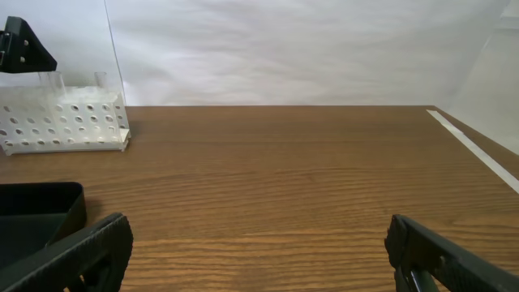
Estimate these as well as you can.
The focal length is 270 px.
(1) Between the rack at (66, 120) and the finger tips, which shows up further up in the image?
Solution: The rack at (66, 120) is further up in the image.
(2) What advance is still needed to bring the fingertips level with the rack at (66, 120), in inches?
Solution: About 11.7 inches, forward only.
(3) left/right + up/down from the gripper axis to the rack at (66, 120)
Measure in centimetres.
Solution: Shift 30.0 centimetres to the left and 7.9 centimetres down.
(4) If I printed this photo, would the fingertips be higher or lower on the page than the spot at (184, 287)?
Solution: The fingertips are higher in the photo.
